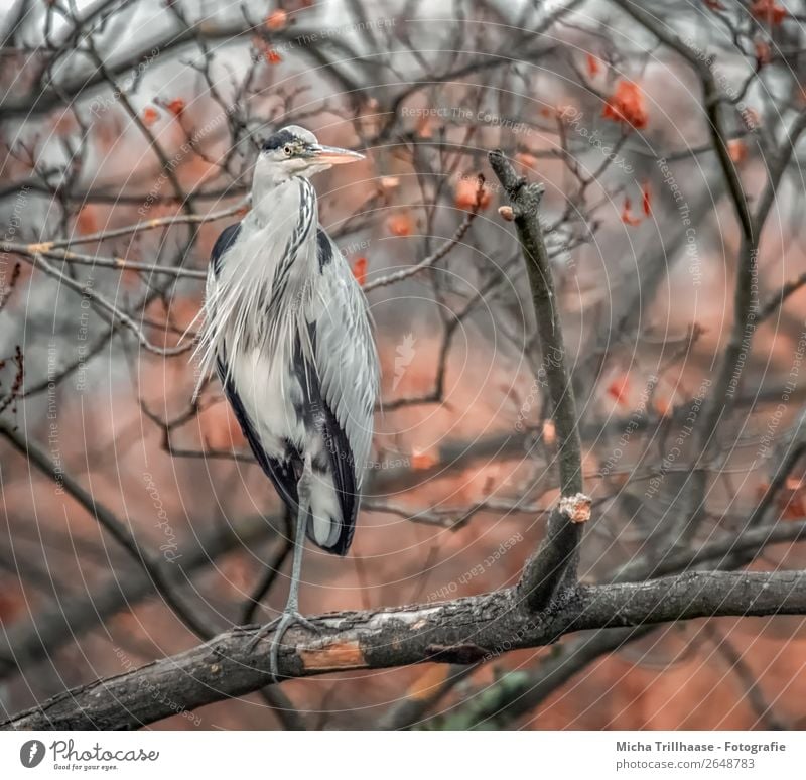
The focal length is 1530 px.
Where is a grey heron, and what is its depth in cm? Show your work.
Location: (293, 352)
Endpoints: (273, 134), (277, 674)
Size in pixels = sqrt((277 - 273)**2 + (674 - 134)**2) = 540 px
Physical size ~ 82.8 cm
Distance from the camera = focal length * physical size / size in pixels = 1530 * 82.8 / 540 = 234.6 cm
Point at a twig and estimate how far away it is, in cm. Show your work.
Location: (562, 396)
Endpoints: (498, 150), (554, 594)
Size in pixels = sqrt((554 - 498)**2 + (594 - 150)**2) = 448 px
Physical size ~ 56.8 cm
Distance from the camera = focal length * physical size / size in pixels = 1530 * 56.8 / 448 = 194.0 cm
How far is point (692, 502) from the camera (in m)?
2.37
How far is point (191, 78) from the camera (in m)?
2.32
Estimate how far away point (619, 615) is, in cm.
208.1
